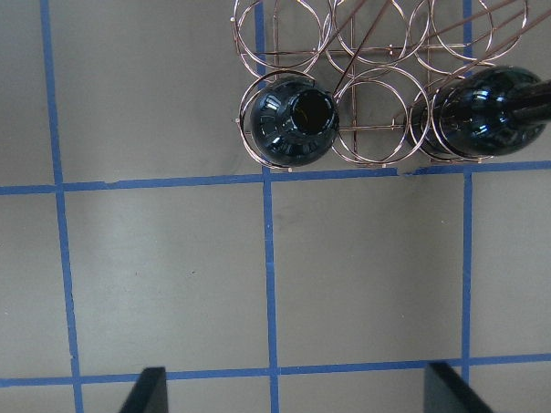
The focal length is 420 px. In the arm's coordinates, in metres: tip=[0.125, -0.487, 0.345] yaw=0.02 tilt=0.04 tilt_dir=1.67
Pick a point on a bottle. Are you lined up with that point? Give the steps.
Bottle: pixel (294, 114)
Spot straight below the gripper: (273, 252)
Gap right in the picture ≈ 0.008 m
Gap up in the picture ≈ 0.114 m
Picture right, in the arm's axes = (cos(yaw), sin(yaw)) = (cos(0.02), sin(0.02)) = (1.000, 0.020)
Picture up, in the arm's axes = (-sin(yaw), cos(yaw)) = (-0.020, 1.000)
Move = gap right × picture right + gap up × picture up = 0.008 × (1.000, 0.020) + 0.114 × (-0.020, 1.000) = (0.006, 0.114) m
Target = tip + move = (0.125, -0.487) + (0.006, 0.114) = (0.131, -0.373) m
Length of the move = √(0.006² + 0.114²) = 0.114 m
Lined up (within 0.02 m)? 0.114 ≥ 0.02, so no
